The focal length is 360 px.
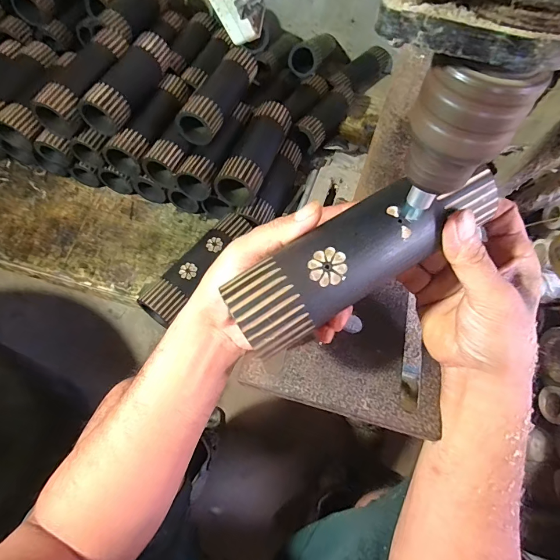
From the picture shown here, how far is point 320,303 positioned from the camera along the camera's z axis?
210mm

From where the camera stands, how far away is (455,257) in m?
0.217

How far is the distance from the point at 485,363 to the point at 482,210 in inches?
3.88

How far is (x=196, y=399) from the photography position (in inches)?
11.21

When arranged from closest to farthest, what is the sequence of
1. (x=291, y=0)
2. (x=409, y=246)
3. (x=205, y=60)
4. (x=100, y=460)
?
(x=409, y=246), (x=100, y=460), (x=205, y=60), (x=291, y=0)

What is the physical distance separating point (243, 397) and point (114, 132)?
2.267ft

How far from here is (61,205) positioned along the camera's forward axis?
564 millimetres

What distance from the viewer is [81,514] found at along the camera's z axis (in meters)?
0.271

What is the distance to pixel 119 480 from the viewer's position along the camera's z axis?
275 mm

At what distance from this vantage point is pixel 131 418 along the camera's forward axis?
27.8 centimetres

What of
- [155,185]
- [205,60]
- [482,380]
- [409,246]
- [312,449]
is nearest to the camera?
[409,246]

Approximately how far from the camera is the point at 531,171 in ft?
1.633

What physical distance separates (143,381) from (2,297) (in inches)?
37.98

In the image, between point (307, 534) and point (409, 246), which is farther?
point (307, 534)

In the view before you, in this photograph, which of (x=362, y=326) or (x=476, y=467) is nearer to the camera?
(x=476, y=467)

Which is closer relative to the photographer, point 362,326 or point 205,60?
point 362,326

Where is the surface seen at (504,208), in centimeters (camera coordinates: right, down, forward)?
(15.5, -4.9, 24.8)

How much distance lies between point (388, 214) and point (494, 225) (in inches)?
3.70

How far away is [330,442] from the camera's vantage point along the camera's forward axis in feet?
2.978

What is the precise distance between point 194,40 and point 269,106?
223 mm

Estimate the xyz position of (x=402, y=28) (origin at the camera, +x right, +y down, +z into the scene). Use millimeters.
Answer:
(38, -77, 110)

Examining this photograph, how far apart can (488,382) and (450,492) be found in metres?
0.088

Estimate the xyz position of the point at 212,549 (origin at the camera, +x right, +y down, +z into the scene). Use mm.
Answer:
(-149, 594, 790)
